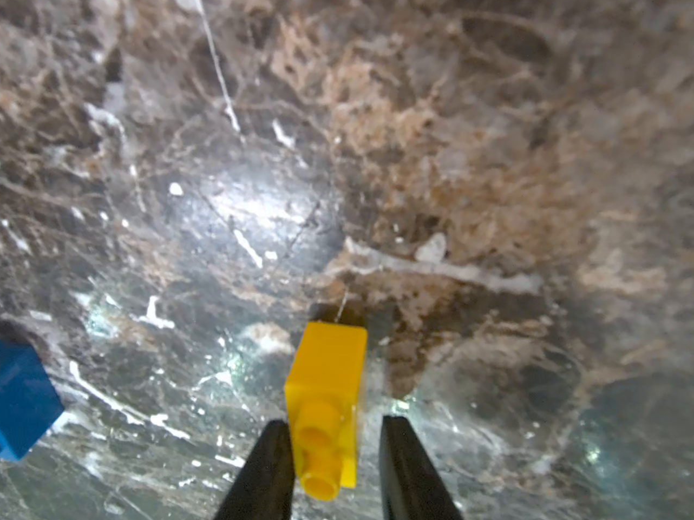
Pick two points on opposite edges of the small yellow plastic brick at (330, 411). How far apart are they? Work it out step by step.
Actual size ≈ 1.5 cm
Opposite edges: (287, 408), (356, 414)
Size in pixels = √((356 - 287)² + (414 - 408)²) = 69 px
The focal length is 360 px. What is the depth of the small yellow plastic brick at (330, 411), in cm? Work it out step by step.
Distance = focal length × actual size / size in pixels = 360 × 1.5 / 69 = 7.8 cm
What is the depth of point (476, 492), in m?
0.11
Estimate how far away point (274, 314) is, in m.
0.10
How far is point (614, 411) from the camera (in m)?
0.09
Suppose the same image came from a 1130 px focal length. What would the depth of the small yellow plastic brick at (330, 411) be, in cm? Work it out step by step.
Distance = focal length × actual size / size in pixels = 1130 × 1.5 / 69 = 24.6 cm
